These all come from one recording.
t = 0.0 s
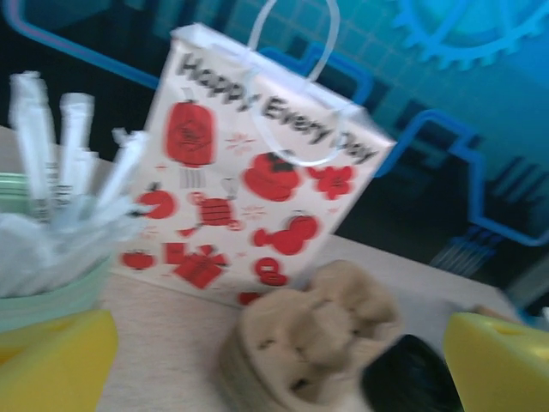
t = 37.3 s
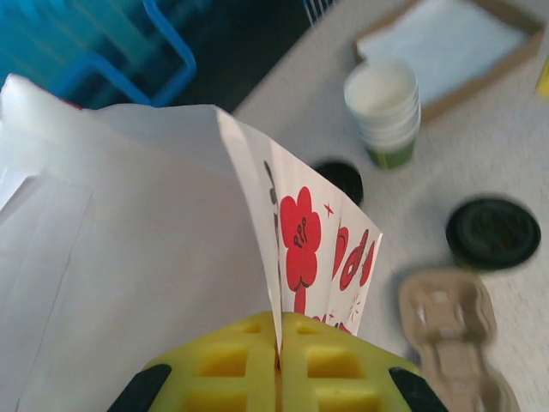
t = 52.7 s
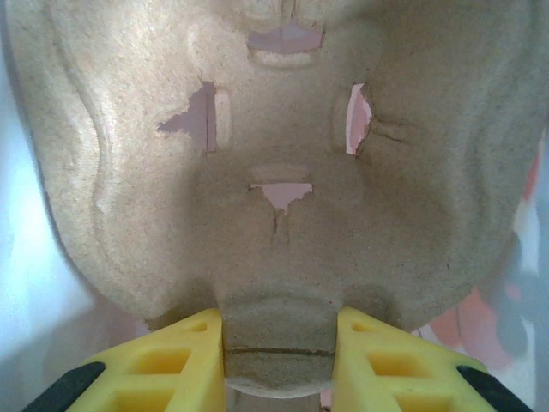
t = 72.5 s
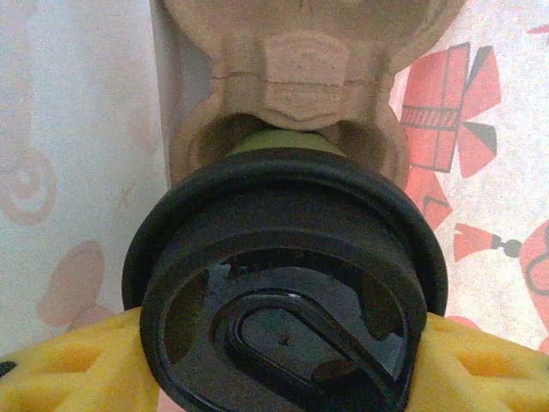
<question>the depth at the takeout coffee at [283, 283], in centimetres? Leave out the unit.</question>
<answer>7.4</answer>
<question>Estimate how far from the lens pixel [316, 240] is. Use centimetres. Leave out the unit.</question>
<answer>6.4</answer>
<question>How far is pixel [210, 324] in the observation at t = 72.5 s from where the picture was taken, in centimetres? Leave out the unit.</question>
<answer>7.8</answer>
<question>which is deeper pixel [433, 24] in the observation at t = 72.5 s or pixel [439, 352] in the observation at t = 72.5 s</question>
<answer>pixel [433, 24] in the observation at t = 72.5 s</answer>
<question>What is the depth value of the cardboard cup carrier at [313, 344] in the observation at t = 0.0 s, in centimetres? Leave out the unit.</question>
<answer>32.5</answer>
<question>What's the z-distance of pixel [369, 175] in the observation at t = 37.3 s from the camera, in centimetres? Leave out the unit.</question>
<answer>56.3</answer>
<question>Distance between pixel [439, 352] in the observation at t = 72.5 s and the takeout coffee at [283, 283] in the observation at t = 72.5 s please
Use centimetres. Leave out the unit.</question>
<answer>3.5</answer>
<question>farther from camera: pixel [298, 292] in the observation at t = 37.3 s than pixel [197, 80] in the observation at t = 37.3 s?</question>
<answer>No.</answer>
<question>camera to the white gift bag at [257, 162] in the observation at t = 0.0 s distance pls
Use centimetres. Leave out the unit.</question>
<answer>31.3</answer>
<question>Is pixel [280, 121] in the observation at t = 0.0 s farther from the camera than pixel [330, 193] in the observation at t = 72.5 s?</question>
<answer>Yes.</answer>
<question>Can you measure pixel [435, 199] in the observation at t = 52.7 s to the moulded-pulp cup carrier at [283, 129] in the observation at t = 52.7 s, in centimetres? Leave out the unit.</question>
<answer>4.8</answer>
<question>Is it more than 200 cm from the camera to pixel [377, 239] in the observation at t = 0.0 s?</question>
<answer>No.</answer>
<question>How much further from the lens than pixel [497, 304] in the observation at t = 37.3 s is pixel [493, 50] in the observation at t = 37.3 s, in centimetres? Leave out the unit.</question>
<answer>11.3</answer>
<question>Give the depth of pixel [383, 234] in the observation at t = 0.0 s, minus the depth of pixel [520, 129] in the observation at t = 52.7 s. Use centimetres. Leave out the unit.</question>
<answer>63.2</answer>
